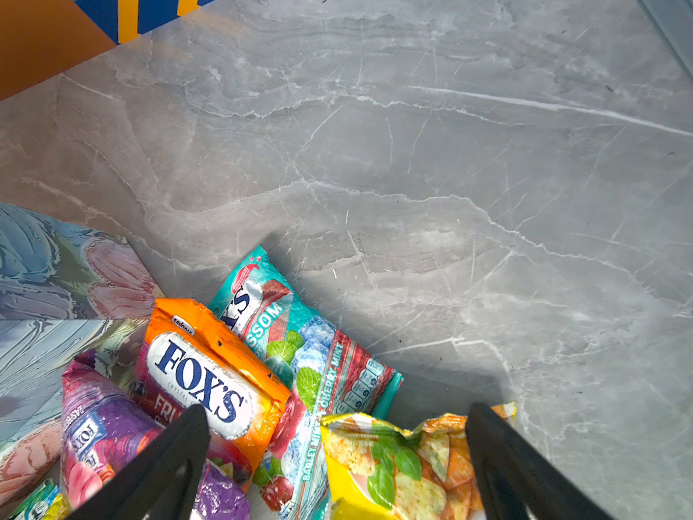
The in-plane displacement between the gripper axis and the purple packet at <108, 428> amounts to 6 in to the left and 3 in down.
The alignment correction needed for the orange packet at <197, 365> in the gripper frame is 4 in to the left and 3 in down.
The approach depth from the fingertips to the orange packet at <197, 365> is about 4 in.
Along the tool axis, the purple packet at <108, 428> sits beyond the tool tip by 2 in.
